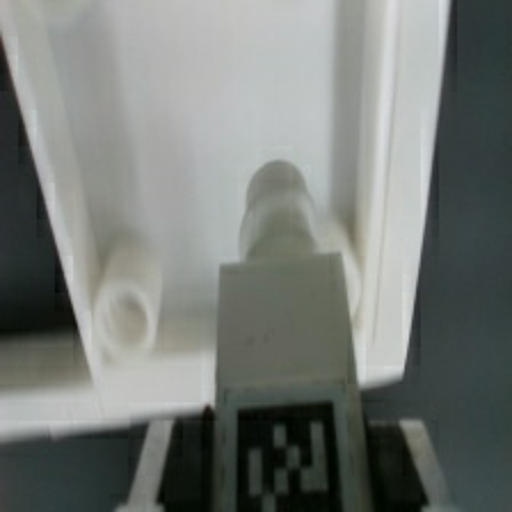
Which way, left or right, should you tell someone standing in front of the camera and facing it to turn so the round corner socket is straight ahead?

right

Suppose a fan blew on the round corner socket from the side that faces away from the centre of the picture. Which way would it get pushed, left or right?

right

